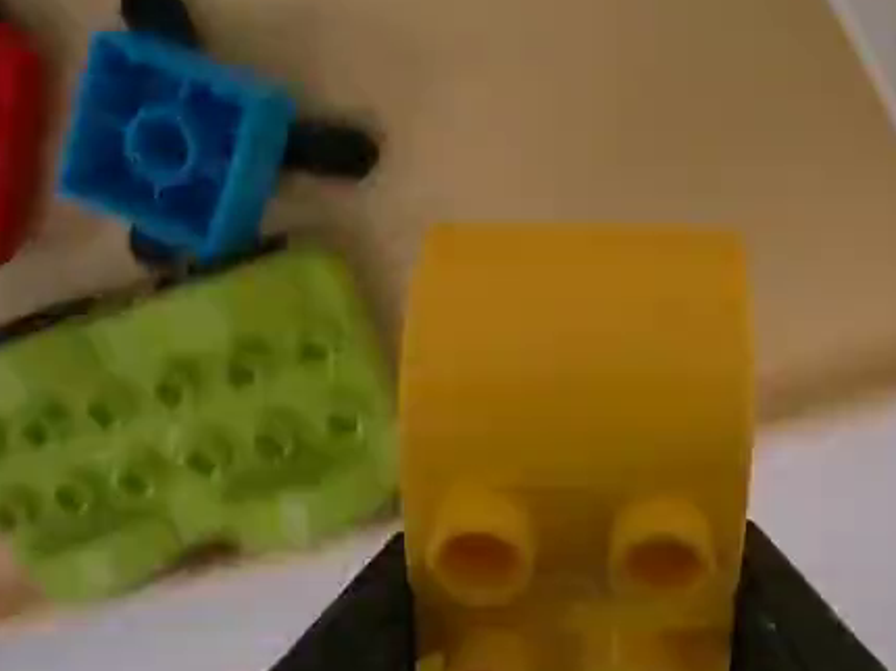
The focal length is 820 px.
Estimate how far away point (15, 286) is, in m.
0.191
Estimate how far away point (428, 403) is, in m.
0.072
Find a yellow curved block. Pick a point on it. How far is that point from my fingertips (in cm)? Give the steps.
Where the fingertips would meet: pixel (576, 567), depth ≈ 9.5 cm
Yellow curved block: pixel (580, 363), depth ≈ 7.2 cm
Ahead = object depth - fingertip depth = 7.2 - 9.5 = -2.3 cm
Right of the fingertips ≈ 0.0 cm
Down from the fingertips ≈ -2.6 cm
Total distance = √(ahead² + right² + down²) = √((-2.3)² + 0.0² + (-2.6)²) = 3.5 cm
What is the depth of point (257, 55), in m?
0.175
